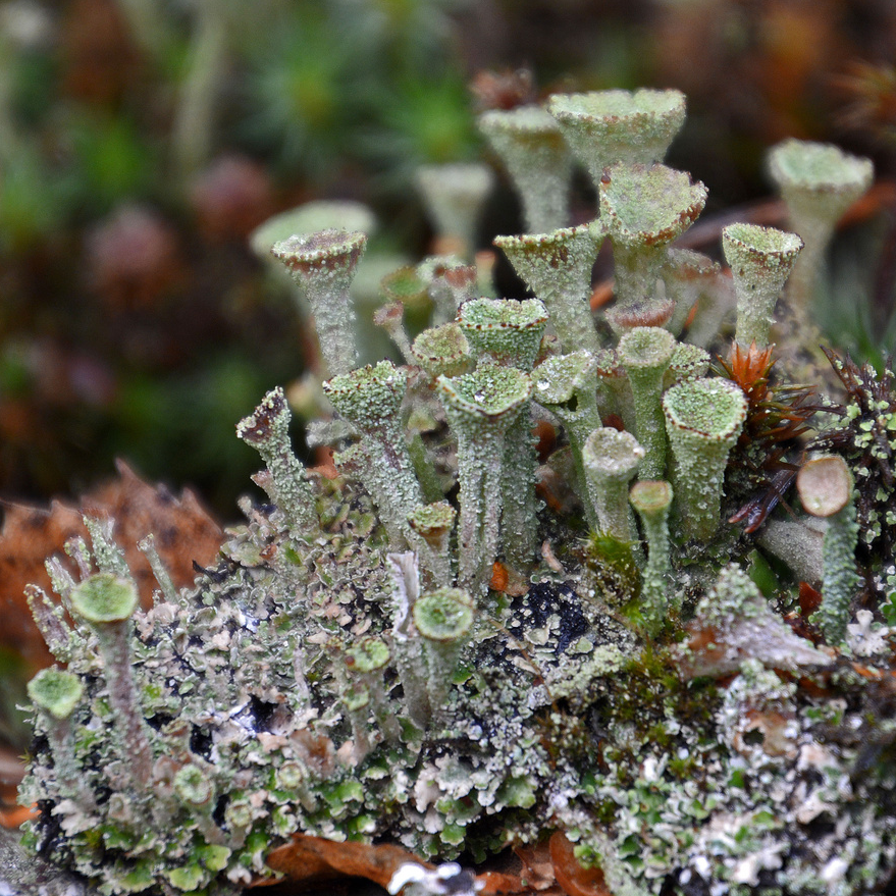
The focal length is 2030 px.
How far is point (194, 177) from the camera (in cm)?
22.5
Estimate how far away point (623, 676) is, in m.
0.143
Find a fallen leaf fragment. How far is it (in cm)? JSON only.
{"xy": [19, 561], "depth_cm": 16.4}
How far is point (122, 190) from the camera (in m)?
0.224
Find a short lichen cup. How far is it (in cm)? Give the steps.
Pixel: (491, 469)
Edges: (482, 587), (487, 364)
Span in the image = √((487 - 482)² + (587 - 364)²) = 223 px
True span ≈ 1.6 cm
Distance from the camera = focal length · true span / span in the image = 2030 · 1.6 / 223 = 14.6 cm
